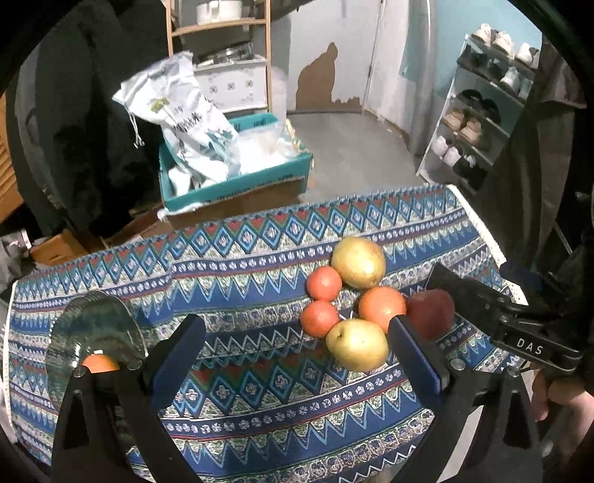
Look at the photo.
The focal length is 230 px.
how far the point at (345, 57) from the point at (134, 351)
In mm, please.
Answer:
About 1849mm.
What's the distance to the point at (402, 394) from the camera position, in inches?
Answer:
About 8.8in.
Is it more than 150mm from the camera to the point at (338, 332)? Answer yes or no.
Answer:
Yes.
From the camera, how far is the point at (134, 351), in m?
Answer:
About 0.233m.
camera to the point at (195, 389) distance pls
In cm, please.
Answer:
About 20.2cm.
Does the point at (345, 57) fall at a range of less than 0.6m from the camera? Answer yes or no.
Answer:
No.
